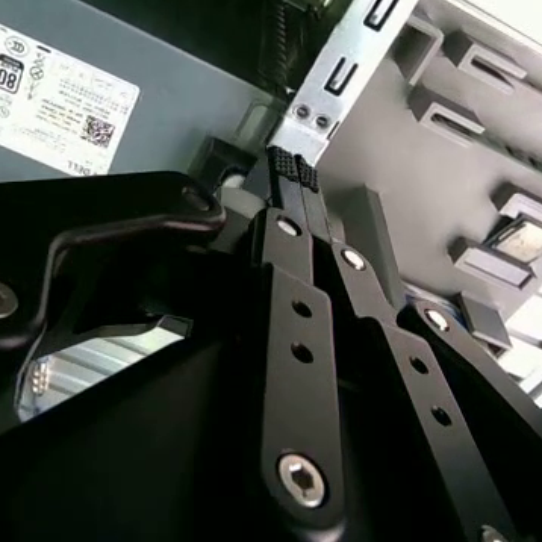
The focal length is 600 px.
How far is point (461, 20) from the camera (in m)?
0.329
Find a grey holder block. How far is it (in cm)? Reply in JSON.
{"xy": [456, 123], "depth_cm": 34.6}
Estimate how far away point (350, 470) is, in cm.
7.9
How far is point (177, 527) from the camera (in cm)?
6.2
